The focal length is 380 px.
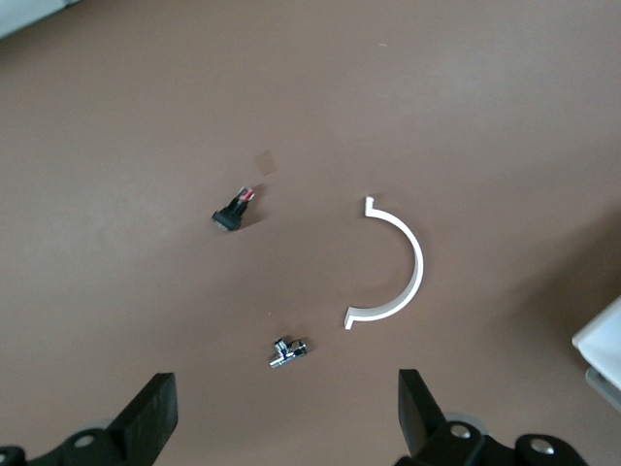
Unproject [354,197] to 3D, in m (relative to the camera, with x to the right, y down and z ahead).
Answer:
(0.057, -0.055, 0.523)

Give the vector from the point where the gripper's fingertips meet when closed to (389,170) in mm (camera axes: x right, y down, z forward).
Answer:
(114, -153, 347)

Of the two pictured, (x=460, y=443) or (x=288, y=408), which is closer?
(x=460, y=443)

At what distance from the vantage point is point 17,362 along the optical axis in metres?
0.631

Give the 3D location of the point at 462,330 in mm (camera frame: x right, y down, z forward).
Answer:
(219, 137, 551)

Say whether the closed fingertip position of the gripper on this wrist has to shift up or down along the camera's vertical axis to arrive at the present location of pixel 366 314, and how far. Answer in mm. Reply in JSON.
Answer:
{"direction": "down", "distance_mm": 49}

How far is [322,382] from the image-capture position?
0.589m

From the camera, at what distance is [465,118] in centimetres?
49.0

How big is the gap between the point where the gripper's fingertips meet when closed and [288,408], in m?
0.490

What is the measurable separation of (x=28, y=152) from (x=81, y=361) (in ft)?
1.117

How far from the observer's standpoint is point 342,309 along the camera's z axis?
560 mm

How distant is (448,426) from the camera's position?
10.7cm

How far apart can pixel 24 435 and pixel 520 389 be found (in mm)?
836

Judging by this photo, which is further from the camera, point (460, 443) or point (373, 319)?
point (373, 319)

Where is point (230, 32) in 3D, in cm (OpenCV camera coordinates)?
(-11.0, -27.0, 49.3)

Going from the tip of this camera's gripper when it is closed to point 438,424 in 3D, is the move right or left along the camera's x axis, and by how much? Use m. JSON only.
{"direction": "right", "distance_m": 0.048}

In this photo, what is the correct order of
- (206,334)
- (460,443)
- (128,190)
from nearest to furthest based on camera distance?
(460,443), (128,190), (206,334)

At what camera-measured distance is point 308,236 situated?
54.1 cm

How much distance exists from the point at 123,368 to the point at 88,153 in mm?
345

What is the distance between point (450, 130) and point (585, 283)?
288 millimetres

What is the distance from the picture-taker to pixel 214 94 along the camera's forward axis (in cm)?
51.1

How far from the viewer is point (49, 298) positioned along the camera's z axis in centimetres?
60.0

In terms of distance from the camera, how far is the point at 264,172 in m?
0.527

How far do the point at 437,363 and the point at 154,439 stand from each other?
1.682ft

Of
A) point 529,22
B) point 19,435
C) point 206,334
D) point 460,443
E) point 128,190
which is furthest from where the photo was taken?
point 19,435

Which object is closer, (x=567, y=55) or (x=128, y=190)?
(x=567, y=55)

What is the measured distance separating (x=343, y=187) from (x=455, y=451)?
44.4cm
